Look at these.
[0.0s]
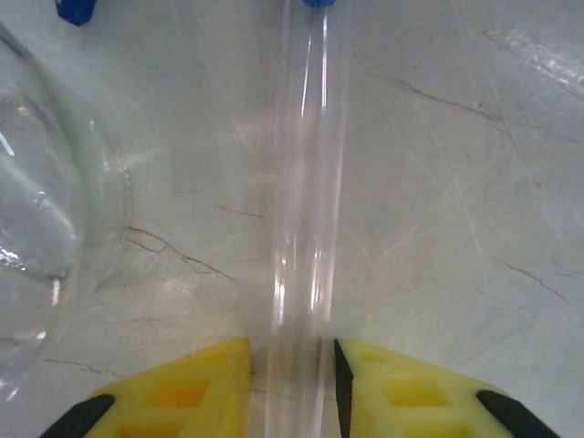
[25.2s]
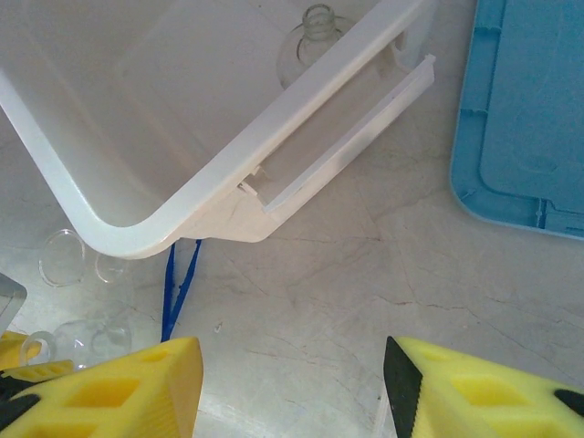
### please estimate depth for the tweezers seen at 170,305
13.0 inches.

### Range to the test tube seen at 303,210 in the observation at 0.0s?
3.5 inches.

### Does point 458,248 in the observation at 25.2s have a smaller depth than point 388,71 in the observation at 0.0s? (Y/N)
N.

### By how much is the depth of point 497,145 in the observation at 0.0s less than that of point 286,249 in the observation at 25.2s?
9.0 inches.

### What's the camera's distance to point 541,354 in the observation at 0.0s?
3.5 inches.

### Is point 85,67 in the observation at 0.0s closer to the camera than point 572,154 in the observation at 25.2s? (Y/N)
Y.

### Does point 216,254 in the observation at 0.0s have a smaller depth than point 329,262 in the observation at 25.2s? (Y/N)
Y.

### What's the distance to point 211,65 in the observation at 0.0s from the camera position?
3.4 inches.

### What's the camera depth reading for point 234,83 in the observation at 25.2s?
14.1 inches.

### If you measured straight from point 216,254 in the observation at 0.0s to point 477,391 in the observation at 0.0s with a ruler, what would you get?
2.5 inches.

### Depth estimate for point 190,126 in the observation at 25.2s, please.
14.2 inches.

